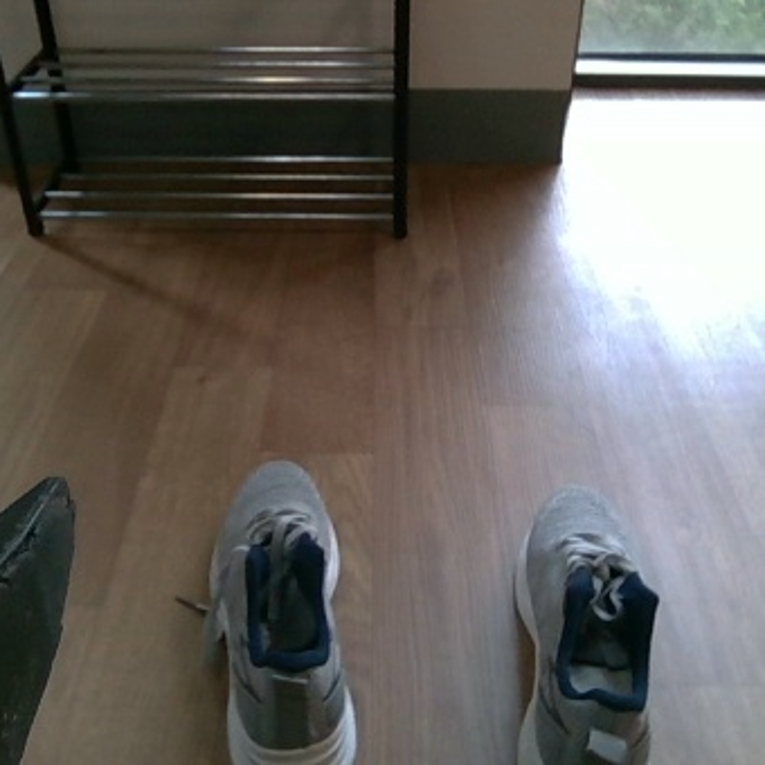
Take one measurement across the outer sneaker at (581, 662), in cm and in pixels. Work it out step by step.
Actual size: about 6.9 cm
Edges: (536, 662), (649, 662)
Apparent size = 649 - 536 = 113 px
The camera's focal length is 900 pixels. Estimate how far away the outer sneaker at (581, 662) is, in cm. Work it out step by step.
Depth = focal length * actual size / apparent size = 900 * 6.9 / 113 = 55.0 cm
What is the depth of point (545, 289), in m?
1.086
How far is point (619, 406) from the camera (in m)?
0.896
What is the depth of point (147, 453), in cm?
83.7
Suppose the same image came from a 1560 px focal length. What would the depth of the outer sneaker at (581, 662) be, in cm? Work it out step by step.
Depth = focal length * actual size / apparent size = 1560 * 6.9 / 113 = 95.3 cm
